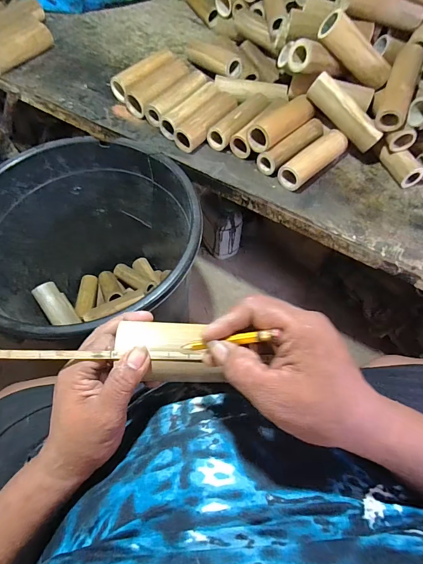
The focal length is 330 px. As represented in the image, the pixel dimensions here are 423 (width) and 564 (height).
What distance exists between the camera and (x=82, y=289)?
40.77 inches

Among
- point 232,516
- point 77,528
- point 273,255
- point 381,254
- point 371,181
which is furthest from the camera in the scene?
point 273,255

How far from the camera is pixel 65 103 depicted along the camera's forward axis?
2.741ft

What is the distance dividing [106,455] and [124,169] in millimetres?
705

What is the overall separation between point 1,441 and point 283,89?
3.032ft

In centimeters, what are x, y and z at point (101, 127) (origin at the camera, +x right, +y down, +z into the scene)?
(-27.0, -37.7, 81.5)

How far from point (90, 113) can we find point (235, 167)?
1.294ft

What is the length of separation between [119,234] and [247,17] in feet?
2.29

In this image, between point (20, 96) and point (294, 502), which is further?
point (20, 96)

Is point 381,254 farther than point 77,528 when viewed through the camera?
Yes

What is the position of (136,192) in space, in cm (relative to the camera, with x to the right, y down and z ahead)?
(-19.6, -23.3, 86.5)

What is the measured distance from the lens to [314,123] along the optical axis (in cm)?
74.8

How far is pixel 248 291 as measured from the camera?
120.5 centimetres

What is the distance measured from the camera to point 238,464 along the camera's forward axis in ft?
0.82

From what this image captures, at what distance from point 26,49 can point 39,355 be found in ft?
3.17

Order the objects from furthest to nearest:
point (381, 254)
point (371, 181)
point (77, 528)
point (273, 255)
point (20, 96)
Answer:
point (273, 255), point (20, 96), point (371, 181), point (381, 254), point (77, 528)

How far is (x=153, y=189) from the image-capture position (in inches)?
32.76

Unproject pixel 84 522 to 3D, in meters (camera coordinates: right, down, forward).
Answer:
(-0.100, 0.191, 0.254)

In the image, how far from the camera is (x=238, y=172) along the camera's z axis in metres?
0.74

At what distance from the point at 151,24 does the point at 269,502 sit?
4.158 ft

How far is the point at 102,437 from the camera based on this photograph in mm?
250

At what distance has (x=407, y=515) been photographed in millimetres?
232

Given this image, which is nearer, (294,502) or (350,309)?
(294,502)
